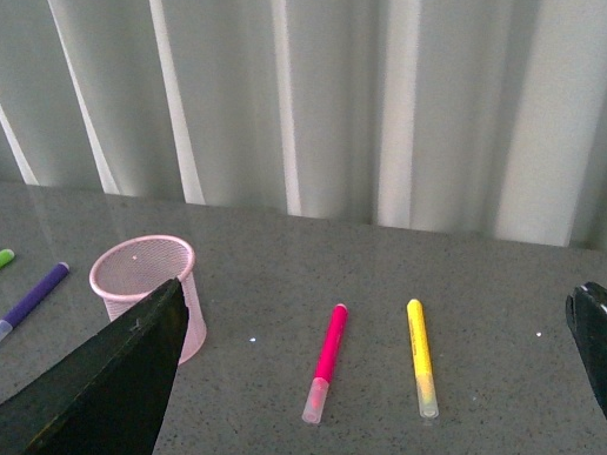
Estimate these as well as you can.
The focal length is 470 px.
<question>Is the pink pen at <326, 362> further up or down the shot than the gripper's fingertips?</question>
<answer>down</answer>
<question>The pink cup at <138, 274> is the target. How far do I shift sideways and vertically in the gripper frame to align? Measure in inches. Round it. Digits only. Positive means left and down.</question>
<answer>(8, 9)</answer>
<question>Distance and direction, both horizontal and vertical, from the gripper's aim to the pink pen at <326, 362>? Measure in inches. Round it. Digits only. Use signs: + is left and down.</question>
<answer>(1, 11)</answer>
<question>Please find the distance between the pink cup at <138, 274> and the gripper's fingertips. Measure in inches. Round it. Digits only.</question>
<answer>16</answer>
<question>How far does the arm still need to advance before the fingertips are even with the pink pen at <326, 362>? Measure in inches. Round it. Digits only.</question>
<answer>9</answer>
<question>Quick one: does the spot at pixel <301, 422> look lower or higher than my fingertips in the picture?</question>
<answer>lower</answer>
